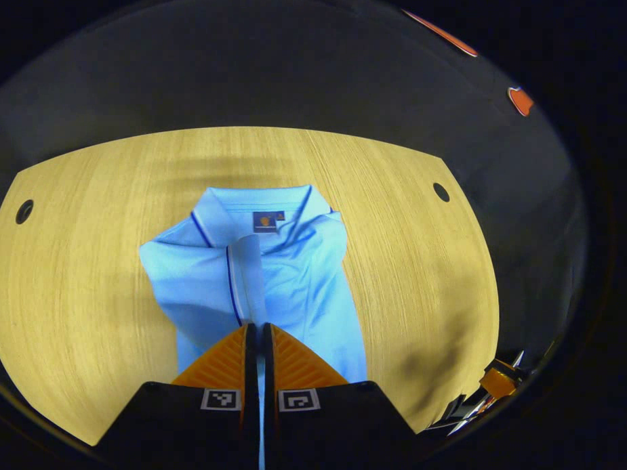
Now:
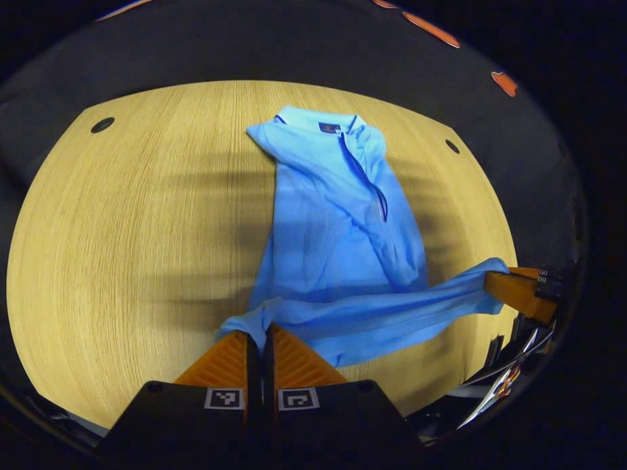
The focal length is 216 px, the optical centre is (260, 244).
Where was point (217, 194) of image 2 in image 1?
[121, 336]
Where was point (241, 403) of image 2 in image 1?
on the gripper
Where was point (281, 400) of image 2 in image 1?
on the gripper
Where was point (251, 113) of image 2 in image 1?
[162, 196]
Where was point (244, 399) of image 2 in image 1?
on the gripper
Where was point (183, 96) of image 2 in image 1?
[100, 163]
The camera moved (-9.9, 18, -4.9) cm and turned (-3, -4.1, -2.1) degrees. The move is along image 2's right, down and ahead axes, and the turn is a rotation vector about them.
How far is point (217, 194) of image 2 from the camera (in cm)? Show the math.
In image 1: (121, 336)
Lens distortion: too large to triangulate
Estimated depth ≈ 26.4 cm
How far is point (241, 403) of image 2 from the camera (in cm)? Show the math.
In image 1: it moves with the camera, so can't triangulate
Estimated depth ≈ 6.0 cm
